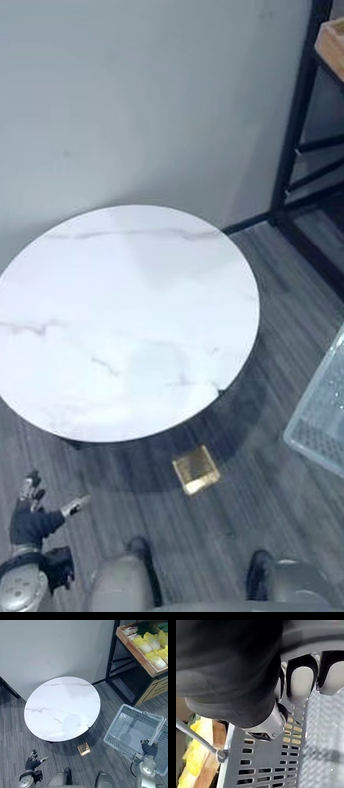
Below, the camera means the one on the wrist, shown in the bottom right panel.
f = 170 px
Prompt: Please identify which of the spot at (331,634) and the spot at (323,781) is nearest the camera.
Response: The spot at (331,634)

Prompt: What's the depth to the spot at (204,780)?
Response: 66.1 centimeters

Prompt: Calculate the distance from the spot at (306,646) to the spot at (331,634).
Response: 1.1 centimeters

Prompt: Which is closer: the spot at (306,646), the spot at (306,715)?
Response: The spot at (306,646)

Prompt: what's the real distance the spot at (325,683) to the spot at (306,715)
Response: 25.4 centimeters

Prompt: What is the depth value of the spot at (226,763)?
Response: 21.3 centimeters

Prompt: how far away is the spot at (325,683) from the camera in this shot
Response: 10.4 centimeters

